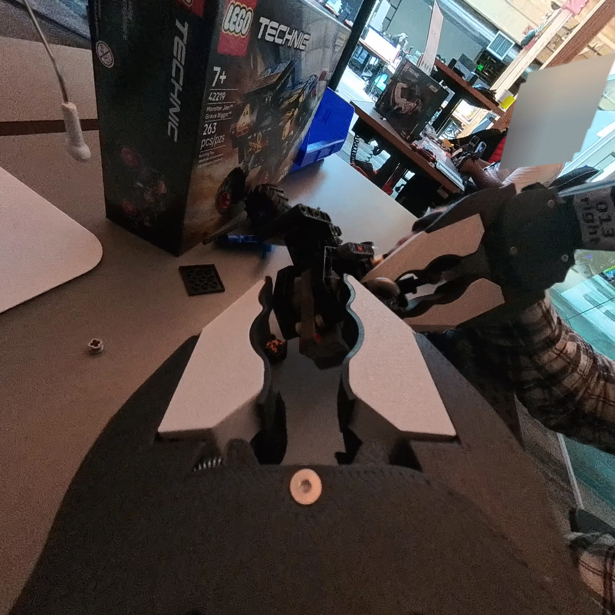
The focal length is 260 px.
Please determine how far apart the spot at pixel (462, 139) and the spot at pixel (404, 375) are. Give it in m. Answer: 3.002
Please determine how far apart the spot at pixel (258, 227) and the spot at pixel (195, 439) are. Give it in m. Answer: 0.275
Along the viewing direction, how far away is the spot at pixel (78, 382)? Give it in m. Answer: 0.157
